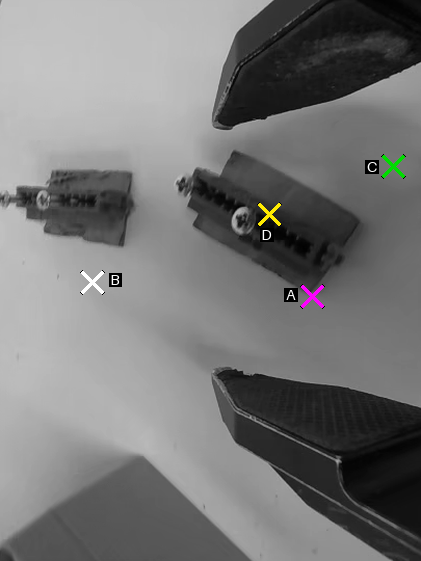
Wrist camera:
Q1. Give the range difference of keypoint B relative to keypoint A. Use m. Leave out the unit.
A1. 0.039

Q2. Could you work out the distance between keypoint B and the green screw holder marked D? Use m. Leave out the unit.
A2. 0.083

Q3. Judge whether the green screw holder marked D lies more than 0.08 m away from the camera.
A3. yep

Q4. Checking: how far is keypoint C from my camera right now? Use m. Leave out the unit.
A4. 0.110

